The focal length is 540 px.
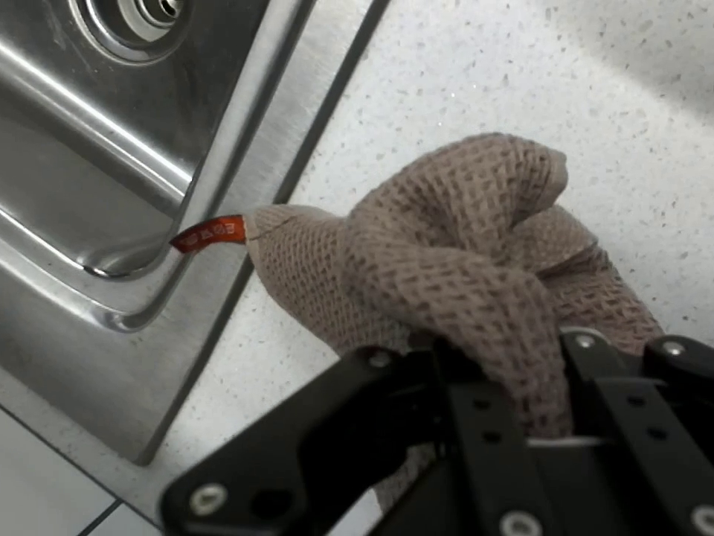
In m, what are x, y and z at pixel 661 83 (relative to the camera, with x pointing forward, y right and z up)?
(0.199, 0.115, 0.070)

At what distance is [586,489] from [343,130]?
196mm

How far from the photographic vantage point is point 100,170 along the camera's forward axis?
41.6 centimetres

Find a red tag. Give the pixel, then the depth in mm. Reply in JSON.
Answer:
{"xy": [210, 232], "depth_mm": 280}

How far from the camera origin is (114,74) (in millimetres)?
432

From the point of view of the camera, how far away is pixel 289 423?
0.329ft

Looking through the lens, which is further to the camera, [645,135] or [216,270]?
[216,270]

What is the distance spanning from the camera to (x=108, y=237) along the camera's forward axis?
1.151 ft

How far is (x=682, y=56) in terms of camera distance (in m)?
0.195

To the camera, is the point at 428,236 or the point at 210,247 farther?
the point at 210,247

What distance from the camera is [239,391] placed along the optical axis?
311 millimetres

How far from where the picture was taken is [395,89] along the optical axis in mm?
234

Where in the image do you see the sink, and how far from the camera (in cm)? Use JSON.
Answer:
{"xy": [113, 365], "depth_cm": 33.5}

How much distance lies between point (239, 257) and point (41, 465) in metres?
0.212

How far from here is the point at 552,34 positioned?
8.17 inches

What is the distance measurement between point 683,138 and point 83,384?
352 millimetres

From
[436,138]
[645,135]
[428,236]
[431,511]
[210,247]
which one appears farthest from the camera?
[210,247]

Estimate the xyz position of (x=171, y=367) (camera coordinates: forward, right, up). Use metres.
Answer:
(0.320, -0.107, -0.057)

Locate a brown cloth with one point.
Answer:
[447, 246]

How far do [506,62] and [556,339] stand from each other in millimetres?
139
